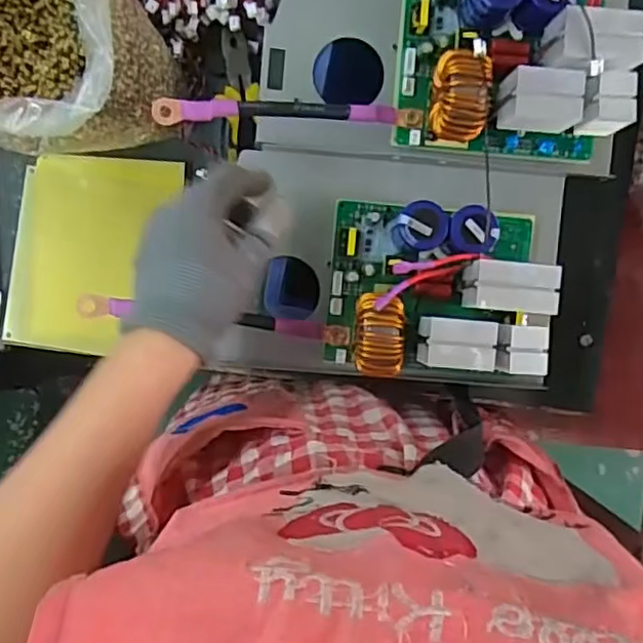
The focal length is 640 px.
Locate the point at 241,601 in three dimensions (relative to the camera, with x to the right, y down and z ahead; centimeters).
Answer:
(-2.4, 8.4, 19.1)

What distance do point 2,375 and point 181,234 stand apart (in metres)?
0.375

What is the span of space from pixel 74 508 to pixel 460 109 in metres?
0.342

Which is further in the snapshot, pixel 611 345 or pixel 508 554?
pixel 611 345

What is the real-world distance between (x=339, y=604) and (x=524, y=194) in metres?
0.393

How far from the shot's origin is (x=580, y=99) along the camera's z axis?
0.416 meters

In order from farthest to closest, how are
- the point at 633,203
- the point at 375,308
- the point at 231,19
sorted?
the point at 633,203
the point at 231,19
the point at 375,308

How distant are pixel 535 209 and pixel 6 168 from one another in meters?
0.450

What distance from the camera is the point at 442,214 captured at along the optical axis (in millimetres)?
442

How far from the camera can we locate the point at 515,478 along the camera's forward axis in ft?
1.378

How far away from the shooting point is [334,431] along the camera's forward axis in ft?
1.357

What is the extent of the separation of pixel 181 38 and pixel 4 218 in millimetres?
218

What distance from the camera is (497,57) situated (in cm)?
45.7

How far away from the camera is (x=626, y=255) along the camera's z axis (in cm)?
99.9

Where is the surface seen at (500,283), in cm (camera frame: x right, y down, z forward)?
(11.8, -2.5, 42.0)

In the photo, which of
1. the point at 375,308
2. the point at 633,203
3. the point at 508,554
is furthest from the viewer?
the point at 633,203

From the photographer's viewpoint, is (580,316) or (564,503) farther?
(580,316)

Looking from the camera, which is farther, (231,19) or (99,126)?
(231,19)

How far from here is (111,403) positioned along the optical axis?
34.0 centimetres

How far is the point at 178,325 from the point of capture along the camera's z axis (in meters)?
0.377

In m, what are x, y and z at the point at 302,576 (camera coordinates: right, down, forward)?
(-0.006, 0.081, 0.202)

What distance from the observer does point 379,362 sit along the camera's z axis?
1.440ft

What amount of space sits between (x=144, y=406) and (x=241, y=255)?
103 millimetres
